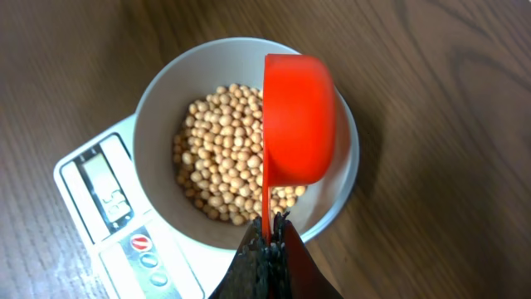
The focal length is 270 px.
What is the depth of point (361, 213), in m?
0.222
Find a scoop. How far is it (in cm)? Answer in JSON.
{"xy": [299, 95], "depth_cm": 10.4}
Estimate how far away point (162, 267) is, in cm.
19.1
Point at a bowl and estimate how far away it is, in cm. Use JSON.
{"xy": [224, 62], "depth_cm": 17.1}
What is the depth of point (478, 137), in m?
0.239
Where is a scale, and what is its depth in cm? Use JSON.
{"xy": [152, 264], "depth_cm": 19.2}
